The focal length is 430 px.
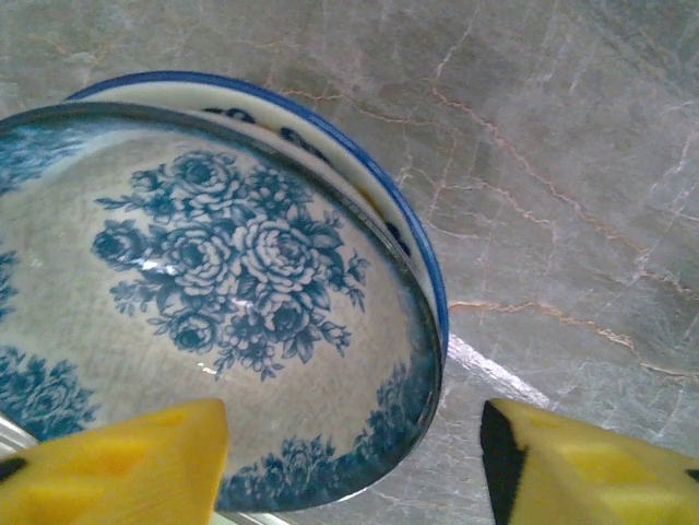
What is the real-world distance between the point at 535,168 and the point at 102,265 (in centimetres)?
13.7

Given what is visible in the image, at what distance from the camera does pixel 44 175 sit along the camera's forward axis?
0.100 m

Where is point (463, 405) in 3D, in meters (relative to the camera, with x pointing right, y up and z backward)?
(0.050, -0.060, -0.180)

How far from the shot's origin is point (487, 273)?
0.506 ft

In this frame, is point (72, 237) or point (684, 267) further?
point (684, 267)

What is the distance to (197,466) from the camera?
3.23 inches

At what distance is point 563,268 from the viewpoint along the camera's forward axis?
15.0cm

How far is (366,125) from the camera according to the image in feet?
0.454

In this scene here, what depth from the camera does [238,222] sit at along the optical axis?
0.409 ft

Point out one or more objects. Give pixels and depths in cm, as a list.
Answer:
- blue-white bowl (241, 284): 13.6 cm
- tabletop (568, 164): 13.5 cm

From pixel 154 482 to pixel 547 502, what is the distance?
60mm

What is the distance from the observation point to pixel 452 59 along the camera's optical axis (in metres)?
0.127

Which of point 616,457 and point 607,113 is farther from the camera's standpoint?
point 607,113

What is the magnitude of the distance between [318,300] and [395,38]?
8.2cm

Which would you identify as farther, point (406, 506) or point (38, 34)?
point (406, 506)

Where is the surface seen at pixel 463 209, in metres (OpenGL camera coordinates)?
(0.041, 0.018, -0.146)

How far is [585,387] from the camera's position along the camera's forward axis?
169 millimetres

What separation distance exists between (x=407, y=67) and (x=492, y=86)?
2.6 centimetres
